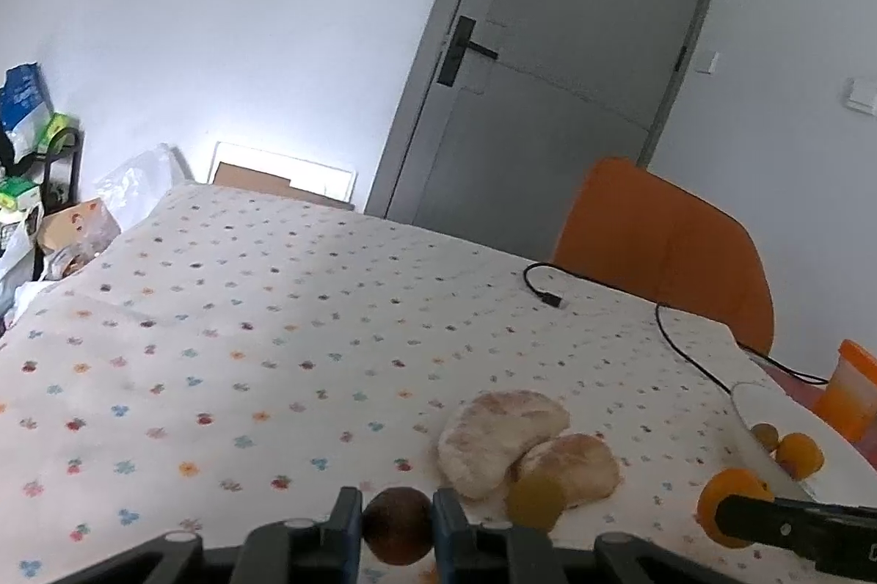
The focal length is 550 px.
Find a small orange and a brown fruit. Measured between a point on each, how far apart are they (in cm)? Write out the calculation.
Small orange: at (800, 455), depth: about 33.3 cm
Brown fruit: at (396, 522), depth: about 14.0 cm
Difference across the image: about 30.5 cm
Depth difference = 33.3 - 14.0 = 19.3 cm
Distance = sqrt(difference across the image^2 + depth difference^2) = sqrt(30.5^2 + 19.3^2) = 36.1 cm
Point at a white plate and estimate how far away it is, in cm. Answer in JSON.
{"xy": [848, 482], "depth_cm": 35.8}
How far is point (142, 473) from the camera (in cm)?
18.8
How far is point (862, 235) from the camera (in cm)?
85.4
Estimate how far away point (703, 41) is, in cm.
142.1
